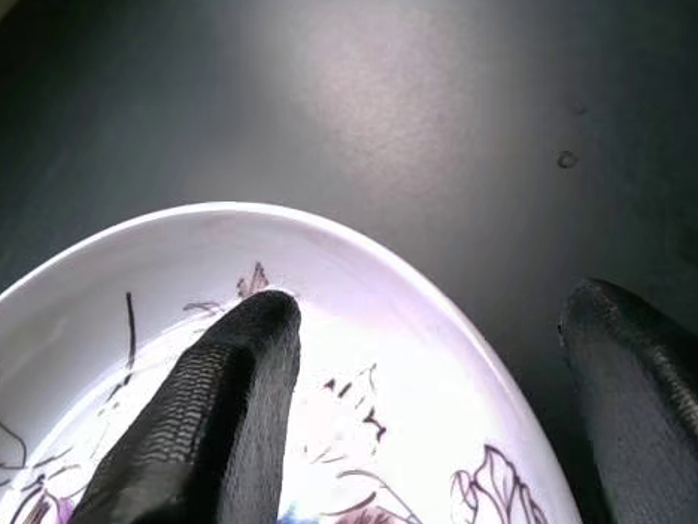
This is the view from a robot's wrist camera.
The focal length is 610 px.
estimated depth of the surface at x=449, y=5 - 208 millimetres
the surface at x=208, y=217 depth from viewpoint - 163 millimetres
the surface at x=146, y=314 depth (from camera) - 182 millimetres
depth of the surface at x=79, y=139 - 302 millimetres
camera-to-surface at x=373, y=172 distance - 189 millimetres
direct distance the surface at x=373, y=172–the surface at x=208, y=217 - 55 millimetres
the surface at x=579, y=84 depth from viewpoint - 163 millimetres
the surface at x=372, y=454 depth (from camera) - 138 millimetres
